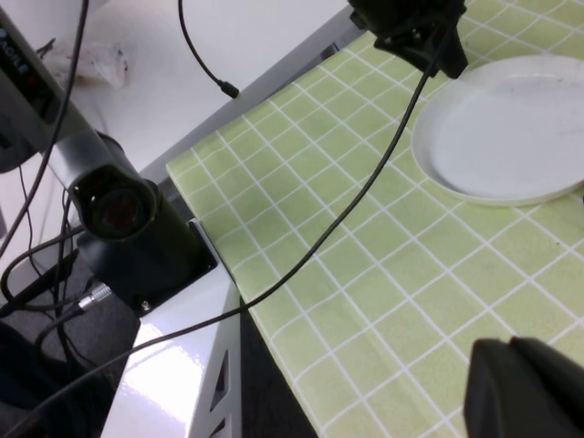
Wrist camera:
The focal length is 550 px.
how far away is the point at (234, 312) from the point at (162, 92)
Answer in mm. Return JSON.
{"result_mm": 425}
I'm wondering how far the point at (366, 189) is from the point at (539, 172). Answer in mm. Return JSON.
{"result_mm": 150}
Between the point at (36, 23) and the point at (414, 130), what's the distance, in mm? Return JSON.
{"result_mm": 872}
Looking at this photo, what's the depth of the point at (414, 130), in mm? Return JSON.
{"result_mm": 553}
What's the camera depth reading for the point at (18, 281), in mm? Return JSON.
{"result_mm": 619}
